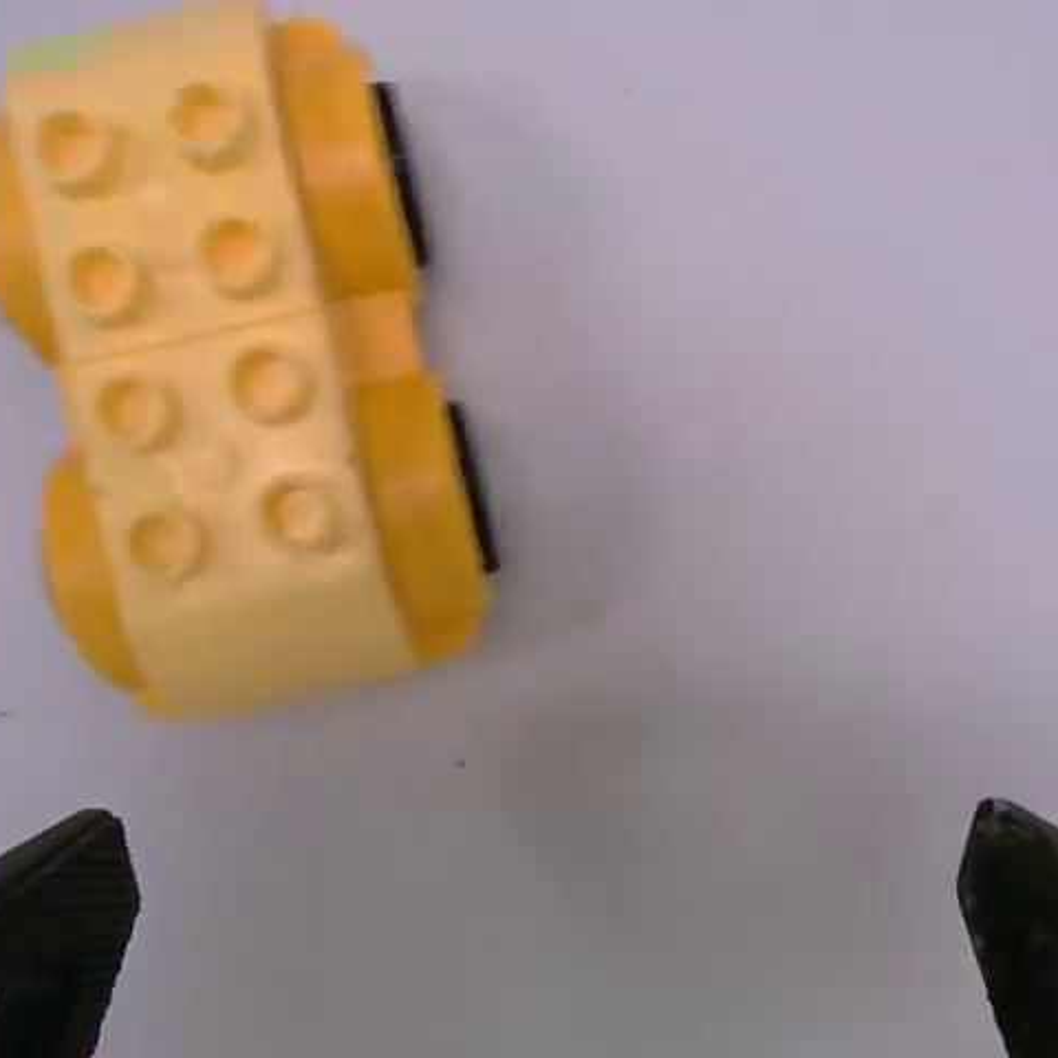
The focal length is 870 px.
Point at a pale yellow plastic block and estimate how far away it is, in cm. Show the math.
Position in the image: (146, 142)
Endpoints: (29, 206), (286, 154)
Size in pixels = sqrt((286 - 29)^2 + (206 - 154)^2) = 262 px
Actual size ≈ 3.1 cm
Depth = focal length * actual size / size in pixels = 870 * 3.1 / 262 = 10.3 cm
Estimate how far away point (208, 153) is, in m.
0.101
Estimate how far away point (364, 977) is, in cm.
14.3
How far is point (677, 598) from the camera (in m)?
0.145
